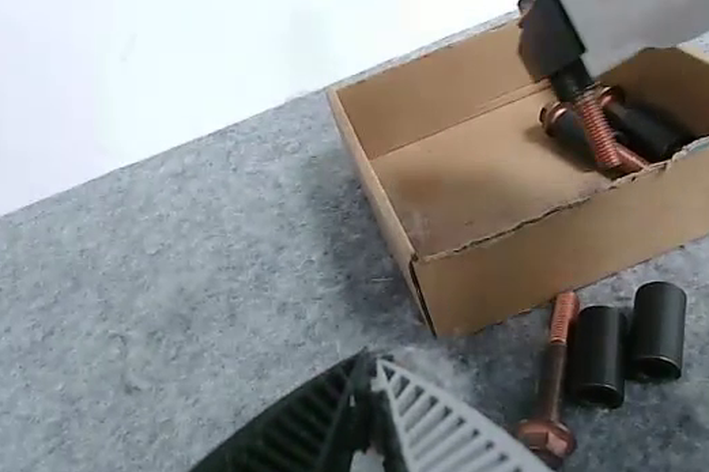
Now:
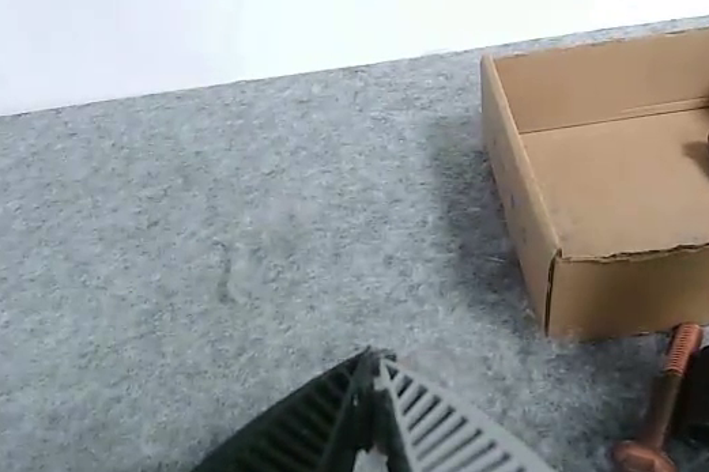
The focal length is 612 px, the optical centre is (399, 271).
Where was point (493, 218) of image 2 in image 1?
[374, 241]
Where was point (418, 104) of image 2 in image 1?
[288, 149]
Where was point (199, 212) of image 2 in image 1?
[92, 310]
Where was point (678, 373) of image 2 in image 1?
[561, 342]
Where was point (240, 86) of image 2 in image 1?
[115, 174]
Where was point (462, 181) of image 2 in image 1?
[340, 213]
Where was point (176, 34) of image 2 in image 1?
[37, 142]
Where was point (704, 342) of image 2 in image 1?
[581, 306]
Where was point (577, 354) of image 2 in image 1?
[469, 349]
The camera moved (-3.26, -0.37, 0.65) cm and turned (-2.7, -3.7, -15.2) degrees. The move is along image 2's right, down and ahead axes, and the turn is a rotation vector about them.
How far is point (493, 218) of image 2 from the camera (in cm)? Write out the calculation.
Match in image 1: (374, 241)
Lens distortion: small
Corrected for the turn = (374, 241) rotated by (2.7, 3.7, 15.2) degrees = (426, 212)
Disparity in x = 426 - 493 = -67 px
Pixels from centre = 426 - 399 = 27 px
Depth = (focal length × move right - pixels from centre × move ahead) / disparity = (612 × (-3.26) - 27 × 0.65) / (-67) = (-1995.12 - 17.55) / (-67) = -2012.67 / (-67) = 30.0 cm
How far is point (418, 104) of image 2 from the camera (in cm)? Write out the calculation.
Match in image 1: (288, 149)
Lens distortion: small
Corrected for the turn = (288, 149) rotated by (2.7, 3.7, 15.2) degrees = (367, 100)
Disparity in x = 367 - 418 = -51 px
Pixels from centre = 367 - 399 = -32 px
Depth = (focal length × move right - pixels from centre × move ahead) / disparity = (612 × (-3.26) - (-32) × 0.65) / (-51) = (-1995.12 - (-20.8)) / (-51) = -1974.32 / (-51) = 38.7 cm
